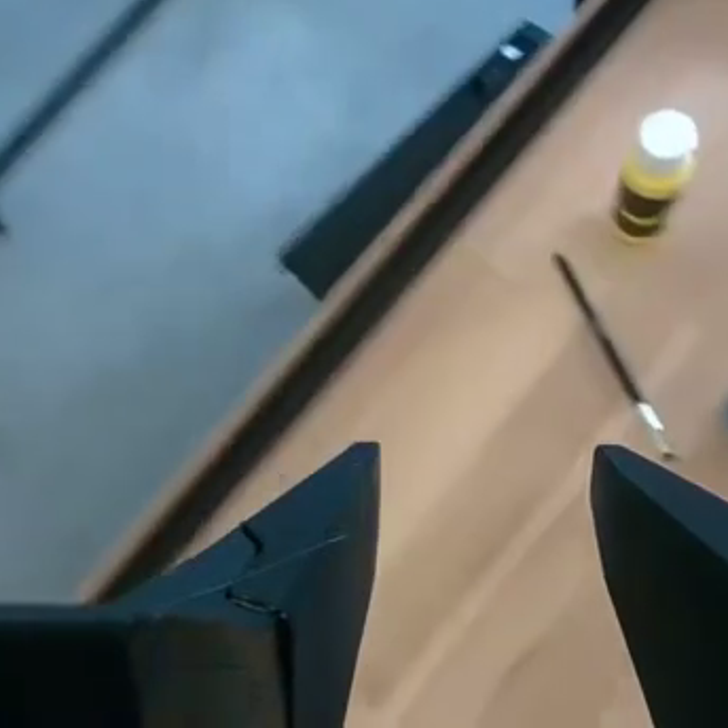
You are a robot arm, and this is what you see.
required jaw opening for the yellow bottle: 3.3 cm
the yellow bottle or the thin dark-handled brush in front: the yellow bottle
